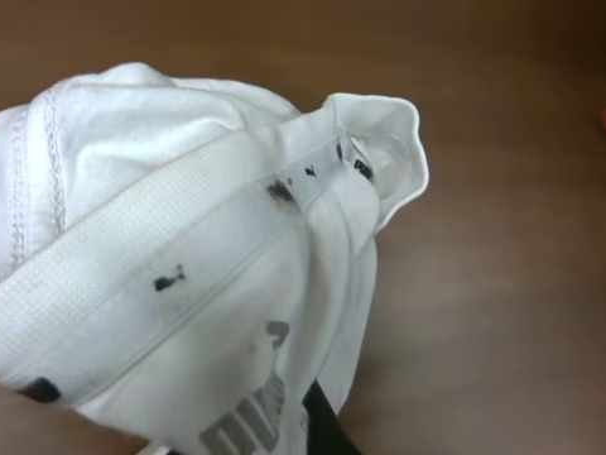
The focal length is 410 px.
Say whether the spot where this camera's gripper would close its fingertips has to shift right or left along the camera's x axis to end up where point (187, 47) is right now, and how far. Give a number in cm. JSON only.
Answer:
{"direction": "left", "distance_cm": 8.8}

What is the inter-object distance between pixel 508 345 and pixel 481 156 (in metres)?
0.185

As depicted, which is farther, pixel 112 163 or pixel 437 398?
pixel 437 398

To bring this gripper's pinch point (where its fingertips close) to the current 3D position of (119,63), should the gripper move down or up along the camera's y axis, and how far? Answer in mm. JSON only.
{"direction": "up", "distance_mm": 161}

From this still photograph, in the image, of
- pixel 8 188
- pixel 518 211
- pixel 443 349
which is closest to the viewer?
pixel 8 188

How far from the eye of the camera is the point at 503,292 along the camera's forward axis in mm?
389

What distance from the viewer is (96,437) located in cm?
23.4

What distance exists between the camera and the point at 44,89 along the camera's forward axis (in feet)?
0.914

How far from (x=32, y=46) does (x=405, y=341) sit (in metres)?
0.362

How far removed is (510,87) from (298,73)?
0.867ft

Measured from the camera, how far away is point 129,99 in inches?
4.87

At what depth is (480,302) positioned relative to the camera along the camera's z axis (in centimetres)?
37.5

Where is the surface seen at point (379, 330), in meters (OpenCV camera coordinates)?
(0.059, 0.081, 0.328)

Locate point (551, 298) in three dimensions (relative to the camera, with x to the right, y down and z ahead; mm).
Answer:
(238, 69, 410)

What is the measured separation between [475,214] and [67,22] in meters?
0.388

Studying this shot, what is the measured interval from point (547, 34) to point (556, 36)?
1.8 centimetres

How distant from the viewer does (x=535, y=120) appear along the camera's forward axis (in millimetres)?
481

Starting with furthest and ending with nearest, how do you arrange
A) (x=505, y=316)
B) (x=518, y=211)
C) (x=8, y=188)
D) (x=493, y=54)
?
(x=493, y=54)
(x=518, y=211)
(x=505, y=316)
(x=8, y=188)

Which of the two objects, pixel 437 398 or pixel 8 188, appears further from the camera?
pixel 437 398

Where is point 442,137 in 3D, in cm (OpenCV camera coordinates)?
(13.7, -8.9, 41.6)

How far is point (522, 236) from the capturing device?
16.50 inches

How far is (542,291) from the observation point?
0.408 metres

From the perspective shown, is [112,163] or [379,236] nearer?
[112,163]

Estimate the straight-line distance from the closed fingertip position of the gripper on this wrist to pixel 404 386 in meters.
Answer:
0.260

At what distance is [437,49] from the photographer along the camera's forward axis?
450 millimetres

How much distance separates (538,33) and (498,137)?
19.0 cm

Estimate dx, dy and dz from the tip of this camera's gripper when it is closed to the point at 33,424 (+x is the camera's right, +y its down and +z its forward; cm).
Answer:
(-14.8, 8.0, 12.9)
